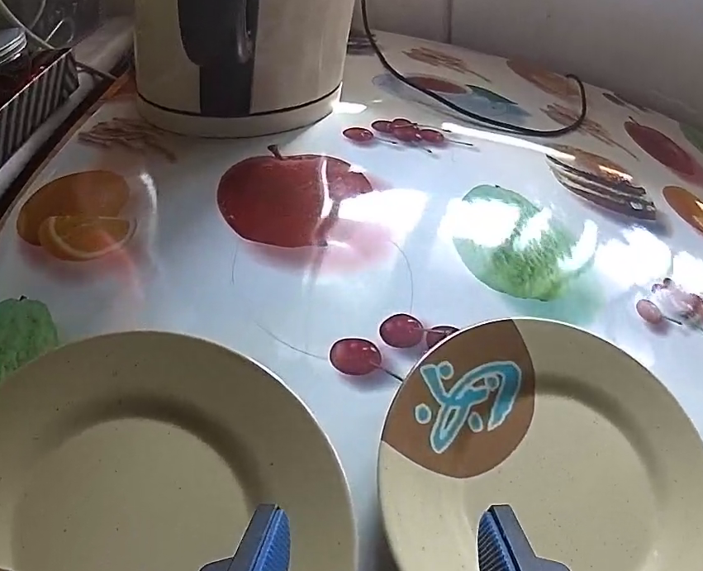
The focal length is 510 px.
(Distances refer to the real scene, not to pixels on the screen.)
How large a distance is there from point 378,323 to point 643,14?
50.9cm

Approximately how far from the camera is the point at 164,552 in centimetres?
13.6

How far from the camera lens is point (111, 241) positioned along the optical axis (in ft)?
0.76

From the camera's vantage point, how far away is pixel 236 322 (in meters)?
0.21

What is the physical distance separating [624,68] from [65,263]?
22.90 inches

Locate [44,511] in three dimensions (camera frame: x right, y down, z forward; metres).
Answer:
(-0.106, 0.070, 0.136)

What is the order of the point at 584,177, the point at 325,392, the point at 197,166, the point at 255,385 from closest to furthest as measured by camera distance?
1. the point at 255,385
2. the point at 325,392
3. the point at 197,166
4. the point at 584,177

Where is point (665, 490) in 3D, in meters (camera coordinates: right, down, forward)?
(0.131, 0.079, 0.168)

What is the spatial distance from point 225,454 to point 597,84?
56.9cm

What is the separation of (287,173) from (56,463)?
191 mm

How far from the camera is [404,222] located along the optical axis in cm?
26.5

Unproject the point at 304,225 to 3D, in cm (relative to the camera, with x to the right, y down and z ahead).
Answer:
(-2.3, -3.1, 25.3)

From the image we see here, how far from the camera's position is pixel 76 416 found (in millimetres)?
159

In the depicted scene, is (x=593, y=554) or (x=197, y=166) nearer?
(x=593, y=554)

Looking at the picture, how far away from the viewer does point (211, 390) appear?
17.0 centimetres

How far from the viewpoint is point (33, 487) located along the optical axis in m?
0.14

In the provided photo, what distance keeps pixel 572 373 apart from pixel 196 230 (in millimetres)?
186

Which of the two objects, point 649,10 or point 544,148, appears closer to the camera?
point 544,148

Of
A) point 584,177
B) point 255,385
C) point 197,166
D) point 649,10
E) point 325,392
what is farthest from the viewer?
point 649,10

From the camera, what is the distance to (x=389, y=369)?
20.2 cm

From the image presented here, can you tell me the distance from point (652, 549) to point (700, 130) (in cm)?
59.1

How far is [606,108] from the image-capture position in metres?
0.46
